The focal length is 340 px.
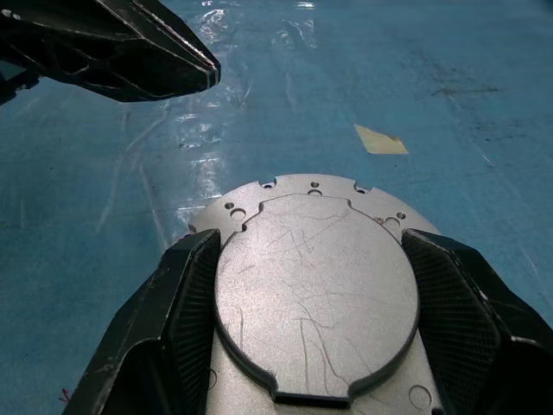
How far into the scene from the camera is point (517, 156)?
0.199 meters

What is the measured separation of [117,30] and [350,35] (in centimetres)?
26.9

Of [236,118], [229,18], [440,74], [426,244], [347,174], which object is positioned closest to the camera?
[426,244]

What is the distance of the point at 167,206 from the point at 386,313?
116mm

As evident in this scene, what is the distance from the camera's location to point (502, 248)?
0.155 m

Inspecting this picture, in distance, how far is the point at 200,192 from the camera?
0.554 ft

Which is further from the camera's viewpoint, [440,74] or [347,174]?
[440,74]

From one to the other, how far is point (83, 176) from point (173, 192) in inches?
1.93

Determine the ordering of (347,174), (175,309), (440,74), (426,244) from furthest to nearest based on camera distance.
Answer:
(440,74) → (347,174) → (426,244) → (175,309)

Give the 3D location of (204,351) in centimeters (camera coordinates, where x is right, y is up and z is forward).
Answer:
(-1.6, -3.2, 7.7)

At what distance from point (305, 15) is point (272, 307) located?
0.324 m

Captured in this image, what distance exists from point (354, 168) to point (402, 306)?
4.55 inches

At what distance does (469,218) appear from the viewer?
16.6cm

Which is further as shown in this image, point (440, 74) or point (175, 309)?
point (440, 74)

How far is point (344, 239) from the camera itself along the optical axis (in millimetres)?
95

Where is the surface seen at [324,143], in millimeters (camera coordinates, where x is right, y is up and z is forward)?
(30, 39, 199)

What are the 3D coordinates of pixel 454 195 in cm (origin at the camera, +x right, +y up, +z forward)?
(9.5, 0.8, 17.6)

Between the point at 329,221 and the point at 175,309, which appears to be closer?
the point at 175,309

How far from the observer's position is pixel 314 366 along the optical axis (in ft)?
0.235

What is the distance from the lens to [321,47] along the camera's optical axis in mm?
280

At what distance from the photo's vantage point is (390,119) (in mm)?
218

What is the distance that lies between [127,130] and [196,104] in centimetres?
4.7

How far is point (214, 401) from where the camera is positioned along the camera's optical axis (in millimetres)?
73
